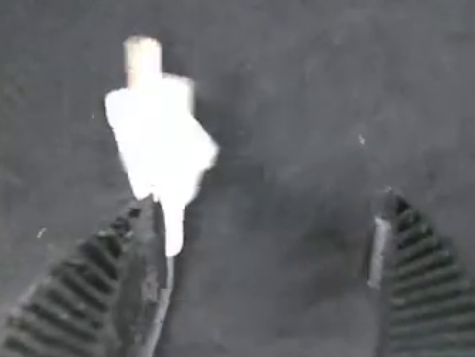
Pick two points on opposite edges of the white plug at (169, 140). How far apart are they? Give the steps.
Physical size ≈ 1.9 cm
Edge pixels: (121, 159), (200, 128)
Apparent size = √((200 - 121)² + (159 - 128)²) = 85 px
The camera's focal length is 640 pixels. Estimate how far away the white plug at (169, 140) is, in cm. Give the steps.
Depth = focal length · physical size / apparent size = 640 · 1.9 / 85 = 14.3 cm
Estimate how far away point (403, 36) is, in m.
0.13
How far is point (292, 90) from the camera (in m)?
0.13
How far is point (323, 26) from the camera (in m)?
0.13
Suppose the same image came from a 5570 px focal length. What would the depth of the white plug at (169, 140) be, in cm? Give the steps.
Depth = focal length · physical size / apparent size = 5570 · 1.9 / 85 = 124.5 cm
